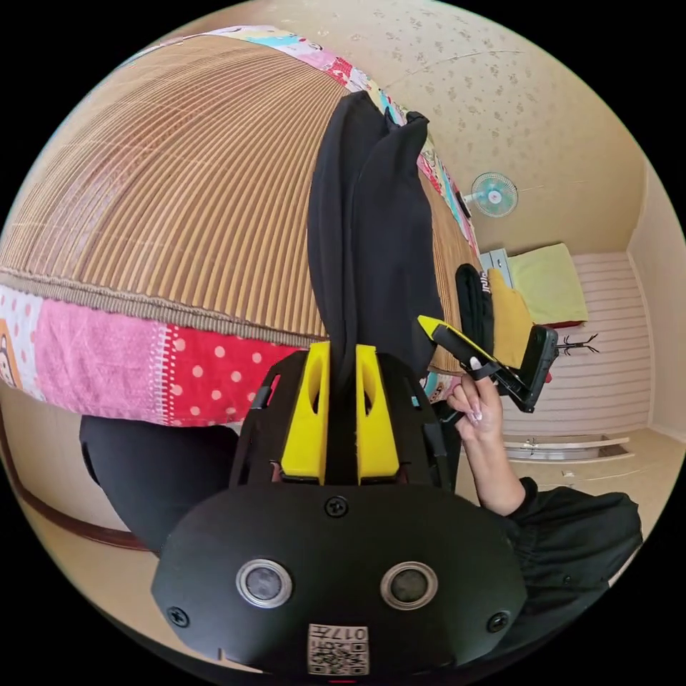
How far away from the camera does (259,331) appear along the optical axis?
165mm

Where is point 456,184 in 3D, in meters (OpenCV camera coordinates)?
(0.889, -1.334, 1.177)

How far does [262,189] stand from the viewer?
16.9 centimetres

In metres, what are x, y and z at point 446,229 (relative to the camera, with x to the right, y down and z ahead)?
(0.414, -0.499, 0.701)

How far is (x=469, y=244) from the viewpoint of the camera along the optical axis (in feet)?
3.444

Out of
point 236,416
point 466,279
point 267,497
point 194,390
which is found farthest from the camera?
point 466,279

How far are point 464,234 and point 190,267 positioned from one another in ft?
4.467

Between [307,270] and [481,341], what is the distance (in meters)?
0.680

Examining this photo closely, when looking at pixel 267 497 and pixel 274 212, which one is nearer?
pixel 267 497

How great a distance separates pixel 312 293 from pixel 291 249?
0.052m

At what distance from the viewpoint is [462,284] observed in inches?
26.47

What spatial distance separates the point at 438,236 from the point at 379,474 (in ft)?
2.507

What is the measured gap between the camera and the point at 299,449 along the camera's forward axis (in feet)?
0.217

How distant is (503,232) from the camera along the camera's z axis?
4.895 feet

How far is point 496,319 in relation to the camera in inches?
23.89

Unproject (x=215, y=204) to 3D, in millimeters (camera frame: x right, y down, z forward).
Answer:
(-123, -135, 136)

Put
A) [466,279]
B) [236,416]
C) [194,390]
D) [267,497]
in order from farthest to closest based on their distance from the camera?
[466,279], [236,416], [194,390], [267,497]

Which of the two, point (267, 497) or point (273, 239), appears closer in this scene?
point (267, 497)

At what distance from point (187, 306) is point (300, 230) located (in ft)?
0.481

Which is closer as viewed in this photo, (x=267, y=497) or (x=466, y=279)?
(x=267, y=497)

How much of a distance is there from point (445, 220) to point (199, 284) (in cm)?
95.8

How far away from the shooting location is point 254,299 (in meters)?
0.163

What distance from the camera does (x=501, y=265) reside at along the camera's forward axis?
1.741 m
